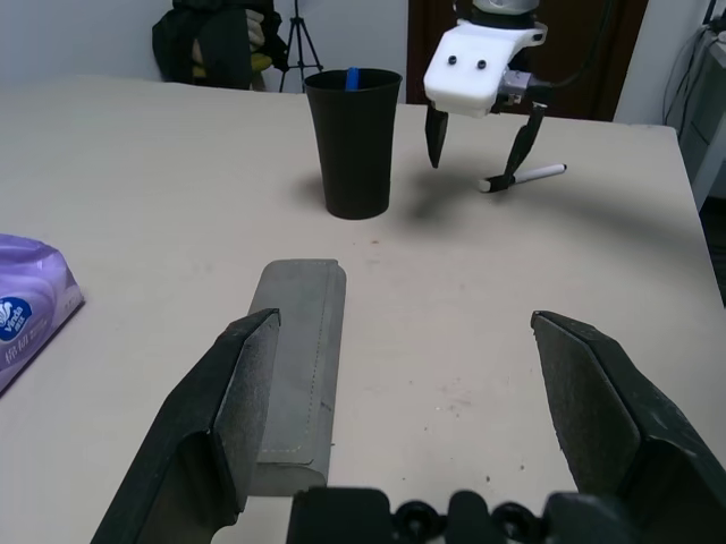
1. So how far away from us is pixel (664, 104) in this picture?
approx. 1809 mm
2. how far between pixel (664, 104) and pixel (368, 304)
approx. 2059 mm
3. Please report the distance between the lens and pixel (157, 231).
approx. 405 mm
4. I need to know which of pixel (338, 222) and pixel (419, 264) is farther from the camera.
pixel (338, 222)
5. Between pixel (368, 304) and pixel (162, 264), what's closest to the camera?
pixel (368, 304)
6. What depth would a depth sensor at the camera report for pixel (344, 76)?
approx. 401 mm
